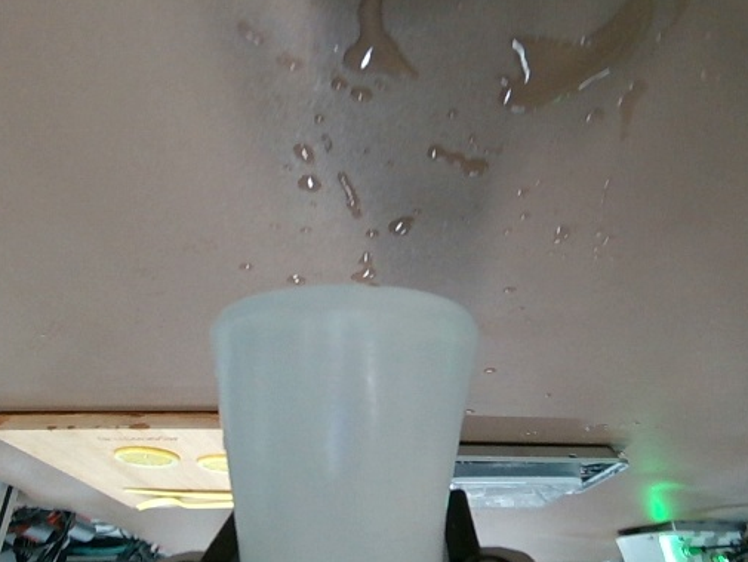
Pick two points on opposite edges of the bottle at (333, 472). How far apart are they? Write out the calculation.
Physical span ~ 5.2 cm
Edges: (230, 472), (452, 472)
Span in the image = 452 - 230 = 222 px
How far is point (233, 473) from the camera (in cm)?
13.2
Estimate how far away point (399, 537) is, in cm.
12.3
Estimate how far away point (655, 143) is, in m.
0.226
